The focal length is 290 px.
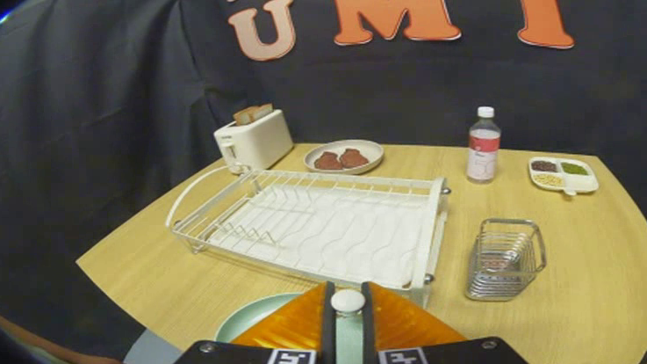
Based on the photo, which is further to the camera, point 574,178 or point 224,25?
point 224,25

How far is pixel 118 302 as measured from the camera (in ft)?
1.243

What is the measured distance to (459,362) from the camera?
2.50 inches

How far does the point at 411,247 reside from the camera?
1.383 feet

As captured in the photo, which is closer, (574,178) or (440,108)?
(574,178)

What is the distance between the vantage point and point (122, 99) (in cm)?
90.2

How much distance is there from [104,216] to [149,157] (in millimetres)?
348

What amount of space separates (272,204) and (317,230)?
0.500ft

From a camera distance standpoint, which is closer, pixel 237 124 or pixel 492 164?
pixel 492 164

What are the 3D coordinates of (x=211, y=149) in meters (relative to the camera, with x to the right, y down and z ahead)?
(-0.498, -0.167, 1.199)

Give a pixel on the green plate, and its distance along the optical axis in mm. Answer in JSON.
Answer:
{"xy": [248, 316], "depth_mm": 326}

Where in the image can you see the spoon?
[348, 301]

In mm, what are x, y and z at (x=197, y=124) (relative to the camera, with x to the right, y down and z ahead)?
(-537, -281, 1126)

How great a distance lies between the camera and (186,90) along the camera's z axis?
105.9 centimetres

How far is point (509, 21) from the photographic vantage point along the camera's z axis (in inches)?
19.30

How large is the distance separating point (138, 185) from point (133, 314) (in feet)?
2.845

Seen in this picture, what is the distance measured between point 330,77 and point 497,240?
27.36 inches

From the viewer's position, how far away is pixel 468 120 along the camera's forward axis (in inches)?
26.94

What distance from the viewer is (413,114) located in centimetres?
76.0
